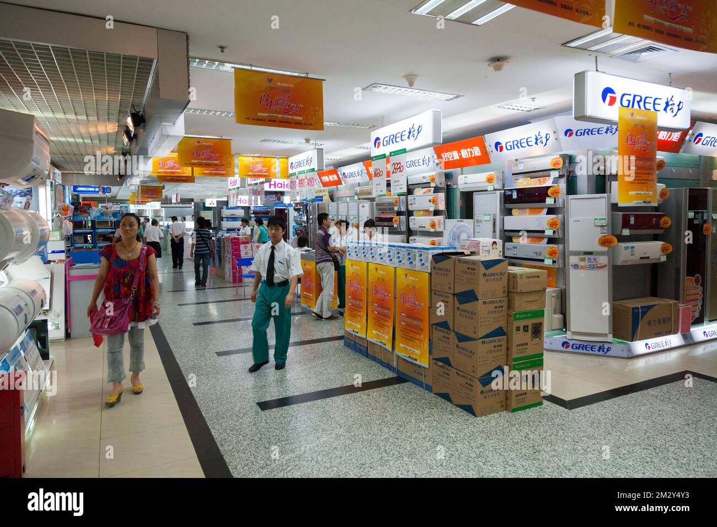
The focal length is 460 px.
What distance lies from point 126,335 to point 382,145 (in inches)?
205

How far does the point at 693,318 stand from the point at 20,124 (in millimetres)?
8106

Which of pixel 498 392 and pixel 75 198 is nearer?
pixel 498 392

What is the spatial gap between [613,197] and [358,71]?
150 inches

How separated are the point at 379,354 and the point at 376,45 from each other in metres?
3.68

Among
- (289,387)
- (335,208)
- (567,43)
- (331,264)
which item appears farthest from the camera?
(335,208)

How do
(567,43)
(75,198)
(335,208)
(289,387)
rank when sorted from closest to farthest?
1. (289,387)
2. (567,43)
3. (335,208)
4. (75,198)

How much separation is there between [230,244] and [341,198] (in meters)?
3.19

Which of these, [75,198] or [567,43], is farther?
[75,198]

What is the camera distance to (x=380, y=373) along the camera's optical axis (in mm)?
4938

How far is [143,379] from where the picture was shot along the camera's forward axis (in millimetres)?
4820

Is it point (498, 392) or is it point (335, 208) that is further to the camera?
point (335, 208)

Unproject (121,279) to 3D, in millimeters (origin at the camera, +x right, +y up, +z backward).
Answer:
(-2122, -145, -4148)

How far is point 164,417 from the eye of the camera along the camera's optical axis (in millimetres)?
3889

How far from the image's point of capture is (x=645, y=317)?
590 centimetres

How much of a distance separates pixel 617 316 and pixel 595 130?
9.05ft

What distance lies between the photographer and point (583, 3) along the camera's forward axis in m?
2.93

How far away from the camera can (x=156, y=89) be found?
18.6ft

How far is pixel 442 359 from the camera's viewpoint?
4.21 meters

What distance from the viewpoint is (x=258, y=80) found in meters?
5.60

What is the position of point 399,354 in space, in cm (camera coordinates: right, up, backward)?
(42, -93, -478)

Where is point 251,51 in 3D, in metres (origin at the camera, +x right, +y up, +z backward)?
(-1.31, 2.61, -5.72)

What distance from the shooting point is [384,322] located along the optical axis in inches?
198
